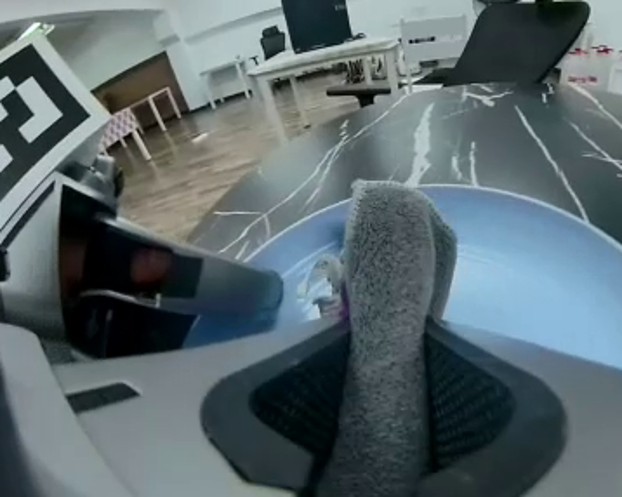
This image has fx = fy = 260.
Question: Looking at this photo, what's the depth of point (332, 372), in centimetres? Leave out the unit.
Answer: 9.7

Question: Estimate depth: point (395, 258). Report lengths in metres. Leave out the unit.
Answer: 0.101

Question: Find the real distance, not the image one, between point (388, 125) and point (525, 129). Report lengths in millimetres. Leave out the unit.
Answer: 192

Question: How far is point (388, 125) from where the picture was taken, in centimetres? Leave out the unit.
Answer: 33.4

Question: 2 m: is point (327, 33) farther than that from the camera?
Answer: no

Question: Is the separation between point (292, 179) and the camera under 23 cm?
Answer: no

